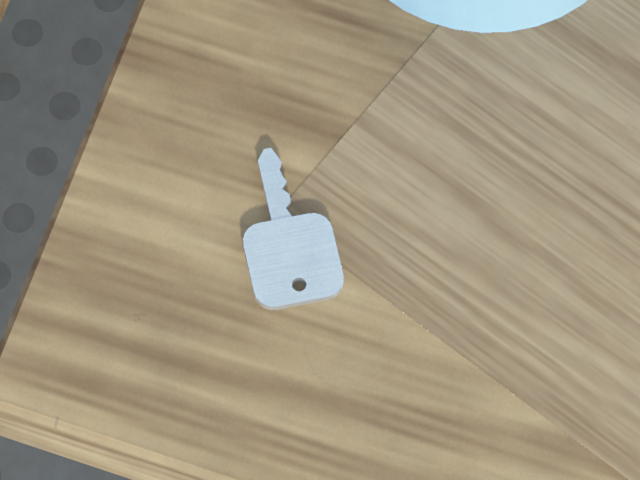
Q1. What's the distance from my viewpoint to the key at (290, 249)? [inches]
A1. 26.6 inches.

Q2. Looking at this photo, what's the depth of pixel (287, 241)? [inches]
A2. 26.6 inches.

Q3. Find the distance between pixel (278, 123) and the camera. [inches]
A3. 27.3 inches.

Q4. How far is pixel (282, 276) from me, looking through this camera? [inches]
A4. 26.5 inches.

